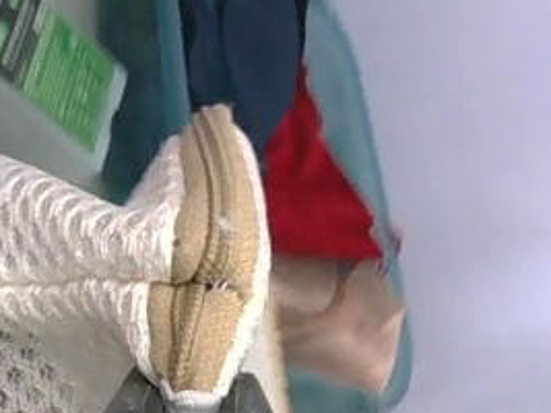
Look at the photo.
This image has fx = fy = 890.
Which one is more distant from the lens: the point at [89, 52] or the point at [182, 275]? the point at [89, 52]
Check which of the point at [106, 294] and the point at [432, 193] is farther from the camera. the point at [432, 193]
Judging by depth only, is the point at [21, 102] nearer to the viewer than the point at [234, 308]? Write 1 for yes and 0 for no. 0
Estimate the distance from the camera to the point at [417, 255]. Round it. 76 cm
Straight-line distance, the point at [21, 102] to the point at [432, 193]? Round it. 39 cm
